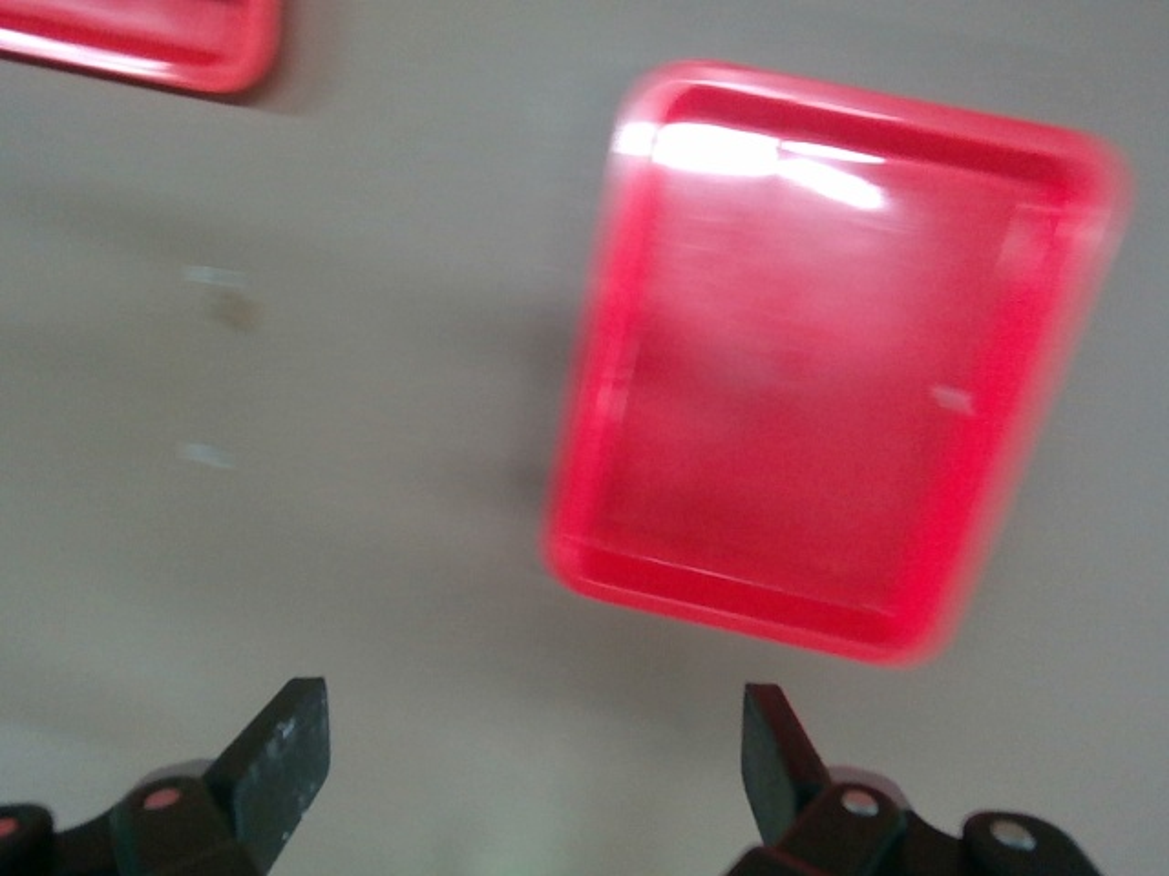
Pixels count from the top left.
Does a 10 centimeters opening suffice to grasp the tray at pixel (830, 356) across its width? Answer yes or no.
No

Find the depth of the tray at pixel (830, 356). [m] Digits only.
0.444

